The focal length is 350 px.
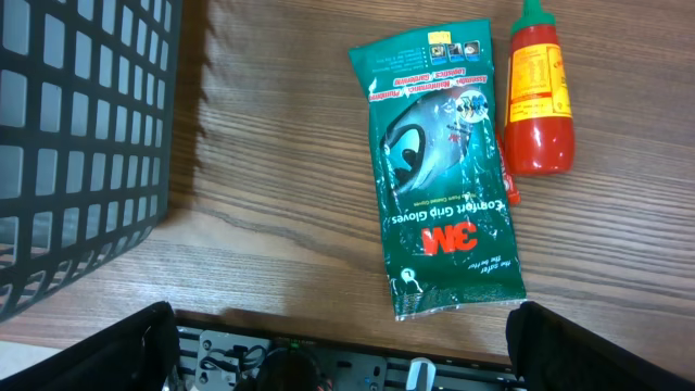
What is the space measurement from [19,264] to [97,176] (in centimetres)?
7.5

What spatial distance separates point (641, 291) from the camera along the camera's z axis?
386mm

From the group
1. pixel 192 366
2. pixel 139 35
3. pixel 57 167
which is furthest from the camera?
pixel 192 366

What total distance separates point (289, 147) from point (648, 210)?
398mm

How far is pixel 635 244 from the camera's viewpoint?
383 millimetres

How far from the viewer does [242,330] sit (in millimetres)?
394

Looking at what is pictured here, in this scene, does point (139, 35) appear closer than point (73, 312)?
Yes

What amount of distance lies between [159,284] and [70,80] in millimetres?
252

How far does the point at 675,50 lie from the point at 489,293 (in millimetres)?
326

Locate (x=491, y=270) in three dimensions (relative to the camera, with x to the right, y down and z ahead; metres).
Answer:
(0.149, 0.078, 0.367)

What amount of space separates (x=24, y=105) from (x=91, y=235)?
10.1cm

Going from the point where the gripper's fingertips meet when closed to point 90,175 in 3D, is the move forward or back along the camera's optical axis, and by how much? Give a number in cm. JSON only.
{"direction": "forward", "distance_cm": 14.3}

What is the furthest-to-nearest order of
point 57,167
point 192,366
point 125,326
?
point 192,366, point 57,167, point 125,326

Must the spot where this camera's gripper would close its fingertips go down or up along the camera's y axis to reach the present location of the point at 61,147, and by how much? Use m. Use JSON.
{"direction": "up", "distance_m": 0.063}

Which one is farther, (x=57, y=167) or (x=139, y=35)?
(x=139, y=35)

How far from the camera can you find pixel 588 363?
6.8cm

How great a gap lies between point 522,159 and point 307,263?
245 mm

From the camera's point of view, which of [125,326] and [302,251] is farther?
[302,251]

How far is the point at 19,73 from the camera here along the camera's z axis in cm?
17.5

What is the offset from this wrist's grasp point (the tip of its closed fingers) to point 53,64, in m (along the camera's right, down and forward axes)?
(-0.164, -0.107, 0.100)

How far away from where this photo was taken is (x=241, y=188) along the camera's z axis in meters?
0.385

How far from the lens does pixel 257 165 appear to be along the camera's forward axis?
15.09 inches

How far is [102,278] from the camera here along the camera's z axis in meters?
0.393

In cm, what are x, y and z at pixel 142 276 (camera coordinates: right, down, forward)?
(-23.1, 9.0, 39.2)

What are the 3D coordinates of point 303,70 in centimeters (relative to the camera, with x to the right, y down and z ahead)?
(-4.9, -13.5, 37.7)

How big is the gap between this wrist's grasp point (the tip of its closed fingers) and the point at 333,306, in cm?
31.0

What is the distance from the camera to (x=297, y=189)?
0.385 meters
